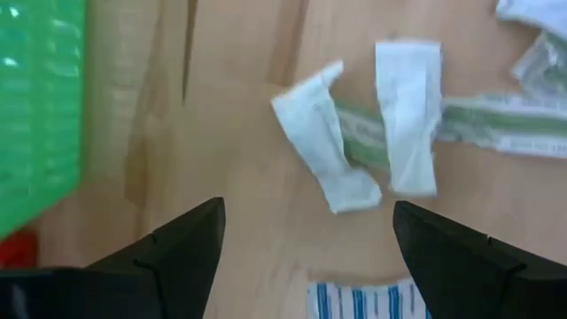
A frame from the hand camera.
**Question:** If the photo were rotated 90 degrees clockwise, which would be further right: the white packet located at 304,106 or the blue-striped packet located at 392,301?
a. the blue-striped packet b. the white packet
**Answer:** b. the white packet

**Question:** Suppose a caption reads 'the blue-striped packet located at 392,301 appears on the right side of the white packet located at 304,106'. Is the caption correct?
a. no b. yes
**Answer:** b. yes

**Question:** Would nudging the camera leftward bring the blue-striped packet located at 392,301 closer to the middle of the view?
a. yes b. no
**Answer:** b. no

